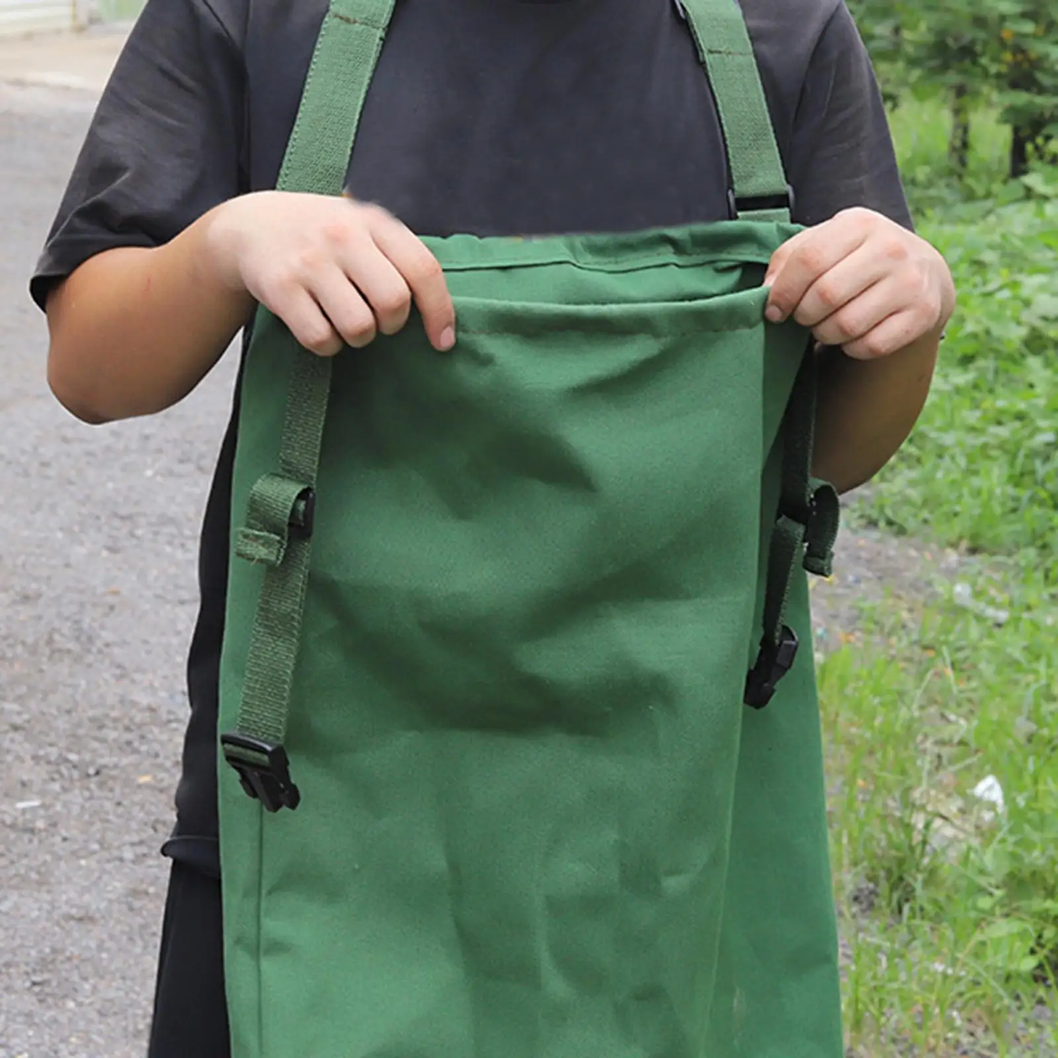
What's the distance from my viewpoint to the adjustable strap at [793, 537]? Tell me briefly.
Roughly 160 cm from the viewpoint.
